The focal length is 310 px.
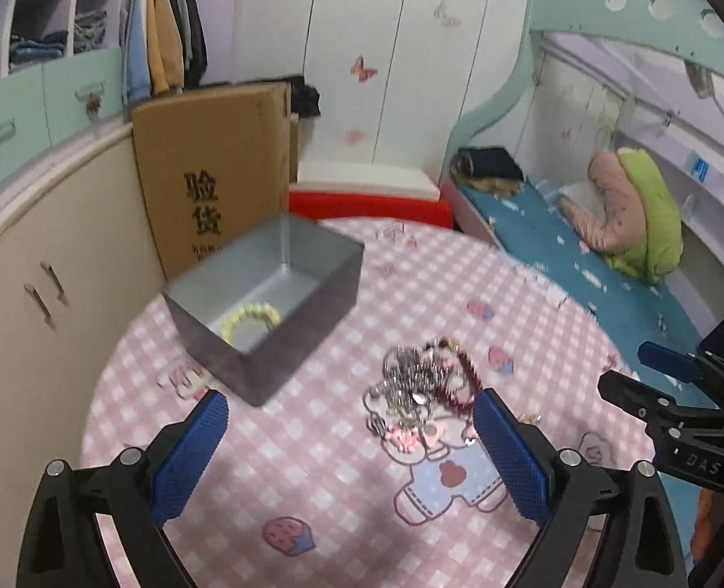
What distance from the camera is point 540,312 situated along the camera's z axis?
33.2cm

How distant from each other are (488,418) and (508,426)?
0.043 feet

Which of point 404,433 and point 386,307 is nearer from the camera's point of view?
point 404,433

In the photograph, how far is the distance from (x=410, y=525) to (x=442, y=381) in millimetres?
118

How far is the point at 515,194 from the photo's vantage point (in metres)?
1.432

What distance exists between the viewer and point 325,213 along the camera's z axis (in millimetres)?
1317

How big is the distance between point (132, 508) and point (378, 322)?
257mm

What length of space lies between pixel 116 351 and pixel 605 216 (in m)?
1.715

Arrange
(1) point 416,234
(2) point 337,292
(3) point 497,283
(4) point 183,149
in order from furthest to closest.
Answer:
(4) point 183,149, (1) point 416,234, (3) point 497,283, (2) point 337,292

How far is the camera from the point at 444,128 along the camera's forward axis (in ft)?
4.667

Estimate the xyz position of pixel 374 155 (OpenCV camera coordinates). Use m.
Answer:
(0.070, -0.722, 1.515)

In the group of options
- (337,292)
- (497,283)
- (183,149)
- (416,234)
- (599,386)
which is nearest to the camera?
(599,386)

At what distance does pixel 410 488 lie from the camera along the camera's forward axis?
179mm

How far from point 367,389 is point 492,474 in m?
0.120

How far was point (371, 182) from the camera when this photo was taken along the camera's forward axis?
4.336 feet

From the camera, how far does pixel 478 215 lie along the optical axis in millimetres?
1229

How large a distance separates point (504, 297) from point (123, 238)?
0.962m

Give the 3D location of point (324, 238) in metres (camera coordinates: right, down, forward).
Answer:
(-0.034, -0.050, 0.280)

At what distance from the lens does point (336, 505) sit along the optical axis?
166 mm

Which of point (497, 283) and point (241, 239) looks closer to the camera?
point (241, 239)

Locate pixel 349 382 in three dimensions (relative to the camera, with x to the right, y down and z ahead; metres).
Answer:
(-0.010, 0.069, 0.238)

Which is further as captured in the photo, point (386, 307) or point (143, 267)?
point (143, 267)

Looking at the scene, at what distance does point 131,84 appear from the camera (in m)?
0.603
